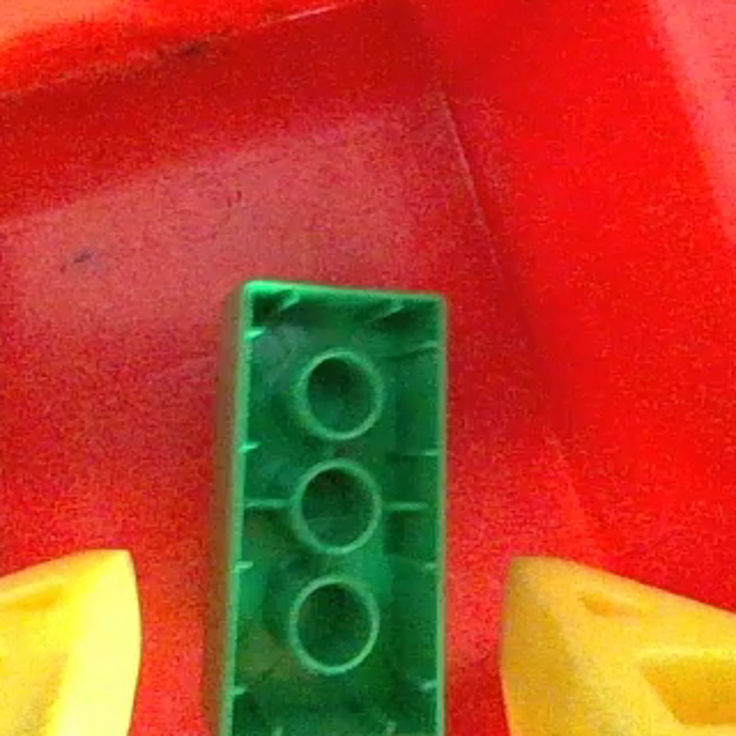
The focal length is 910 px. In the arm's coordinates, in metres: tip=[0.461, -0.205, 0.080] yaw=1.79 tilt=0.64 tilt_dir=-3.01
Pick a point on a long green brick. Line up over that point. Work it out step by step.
Long green brick: pixel (330, 468)
Going straight down, the gripper lands at: (301, 555)
Offset right in the image ≈ 0.004 m
Offset up in the image ≈ 0.012 m
Image right, in the arm's axes = (cos(yaw), sin(yaw)) = (cos(1.79), sin(1.79)) = (-0.217, 0.976)
Image up, in the arm's axes = (-sin(yaw), cos(yaw)) = (-0.976, -0.217)
Move = offset right × image right + offset up × image up = 0.004 × (-0.217, 0.976) + 0.012 × (-0.976, -0.217) = (-0.013, 0.001) m
Target = tip + move = (0.461, -0.205) + (-0.013, 0.001) = (0.448, -0.204) m
Length of the move = √((-0.013)² + 0.001²) = 0.013 m
Already lined up (within 0.02 m)? 0.013 < 0.02, so yes
